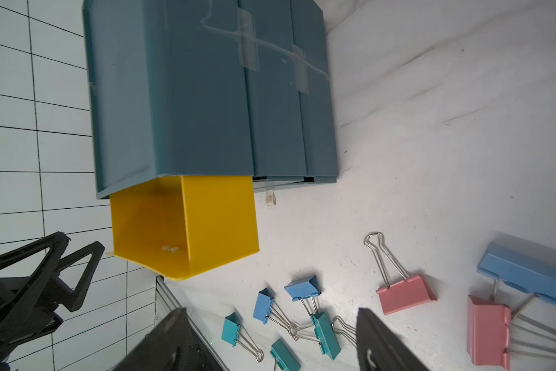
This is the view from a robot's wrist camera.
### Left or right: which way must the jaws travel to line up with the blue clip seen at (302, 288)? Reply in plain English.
Relative to the gripper, the blue clip seen at (302, 288) is on the right.

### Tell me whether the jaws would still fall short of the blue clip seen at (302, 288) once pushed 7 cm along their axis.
Yes.

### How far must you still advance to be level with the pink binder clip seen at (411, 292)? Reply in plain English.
To be level with the pink binder clip seen at (411, 292), the gripper must still advance 10.2 cm.

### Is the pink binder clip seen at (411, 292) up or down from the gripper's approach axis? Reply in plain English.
In gripper coordinates, the vertical direction toward the pink binder clip seen at (411, 292) is down.

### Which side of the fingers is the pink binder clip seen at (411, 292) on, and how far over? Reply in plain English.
Compared with the fingertips, the pink binder clip seen at (411, 292) sits off to the side by 14.6 cm to the right.

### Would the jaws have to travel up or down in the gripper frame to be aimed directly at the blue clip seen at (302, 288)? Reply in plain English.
For pointing at the blue clip seen at (302, 288), the required vertical shift in the tool frame is down.

